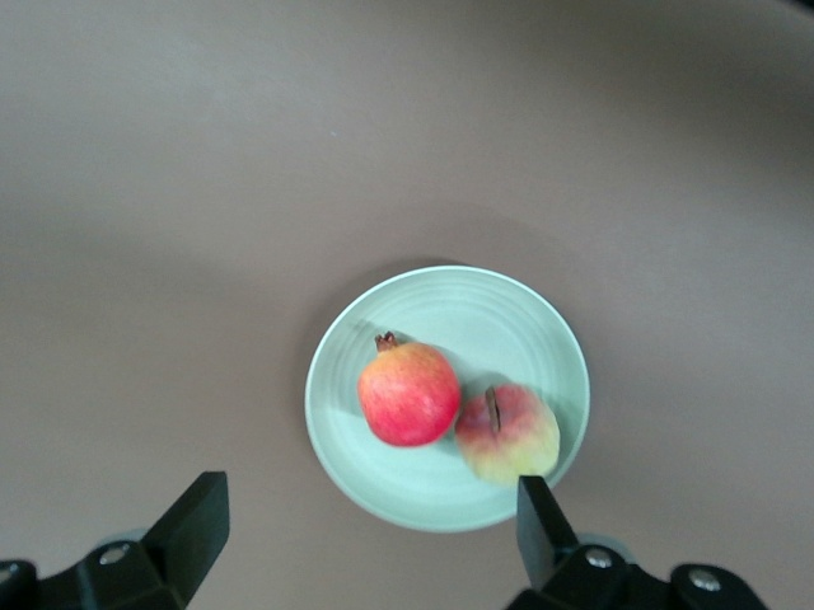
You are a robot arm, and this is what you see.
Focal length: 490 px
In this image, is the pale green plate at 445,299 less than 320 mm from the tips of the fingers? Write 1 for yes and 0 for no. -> 1
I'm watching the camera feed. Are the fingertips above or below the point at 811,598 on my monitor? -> above
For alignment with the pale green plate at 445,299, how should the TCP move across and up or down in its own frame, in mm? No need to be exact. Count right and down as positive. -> [41, -39]
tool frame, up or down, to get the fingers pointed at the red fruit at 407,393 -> down
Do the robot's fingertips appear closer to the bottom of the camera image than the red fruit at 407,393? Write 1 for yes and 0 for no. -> 1
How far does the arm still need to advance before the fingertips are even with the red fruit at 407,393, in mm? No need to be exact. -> 175
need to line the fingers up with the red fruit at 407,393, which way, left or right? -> right
